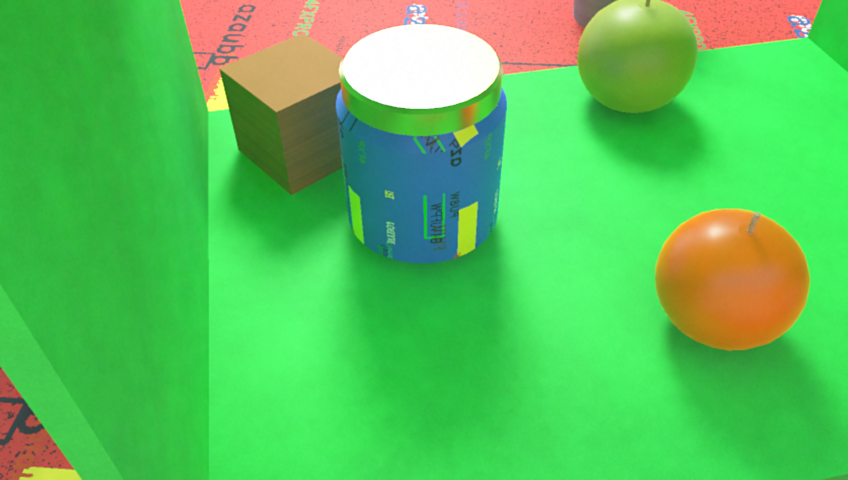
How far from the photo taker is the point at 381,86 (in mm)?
317

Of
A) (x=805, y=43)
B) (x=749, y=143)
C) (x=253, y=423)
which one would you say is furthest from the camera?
(x=805, y=43)

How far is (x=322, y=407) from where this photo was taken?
31.4cm

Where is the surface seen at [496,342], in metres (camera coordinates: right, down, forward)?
(0.034, 0.048, 0.337)

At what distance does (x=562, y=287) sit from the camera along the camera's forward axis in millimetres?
361

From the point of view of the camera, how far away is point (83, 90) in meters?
0.20

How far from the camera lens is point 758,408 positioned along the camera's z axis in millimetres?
312

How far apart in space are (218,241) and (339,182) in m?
0.08

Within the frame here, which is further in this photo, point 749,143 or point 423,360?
point 749,143

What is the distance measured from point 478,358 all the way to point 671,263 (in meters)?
0.10

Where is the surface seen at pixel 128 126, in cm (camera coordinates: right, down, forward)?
(-10.1, -3.9, 24.7)

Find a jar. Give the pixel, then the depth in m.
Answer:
[421, 141], 0.316 m

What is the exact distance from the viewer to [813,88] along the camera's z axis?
484 mm

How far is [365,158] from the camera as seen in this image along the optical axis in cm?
33.0

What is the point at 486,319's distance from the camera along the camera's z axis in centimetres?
34.7

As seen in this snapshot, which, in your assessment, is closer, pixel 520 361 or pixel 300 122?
pixel 520 361

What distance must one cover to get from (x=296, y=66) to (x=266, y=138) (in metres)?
0.04

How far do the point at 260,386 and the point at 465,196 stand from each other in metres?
0.13
